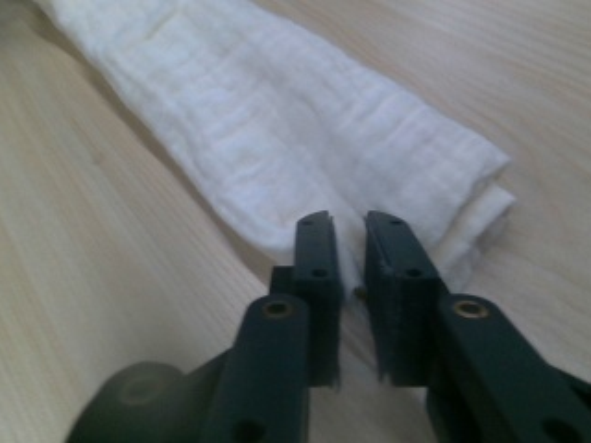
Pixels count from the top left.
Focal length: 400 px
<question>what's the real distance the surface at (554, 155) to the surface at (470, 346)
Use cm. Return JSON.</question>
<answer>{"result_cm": 9.9}</answer>
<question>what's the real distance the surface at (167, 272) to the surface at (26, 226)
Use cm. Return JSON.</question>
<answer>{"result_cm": 6.6}</answer>
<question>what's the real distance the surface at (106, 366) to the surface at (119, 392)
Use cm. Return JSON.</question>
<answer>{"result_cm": 7.5}</answer>
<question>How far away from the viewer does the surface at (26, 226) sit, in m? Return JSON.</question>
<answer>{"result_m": 0.155}</answer>
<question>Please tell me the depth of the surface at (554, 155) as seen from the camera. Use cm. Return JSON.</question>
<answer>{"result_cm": 12.5}</answer>
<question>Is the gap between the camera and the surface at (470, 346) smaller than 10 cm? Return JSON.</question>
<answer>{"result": true}</answer>
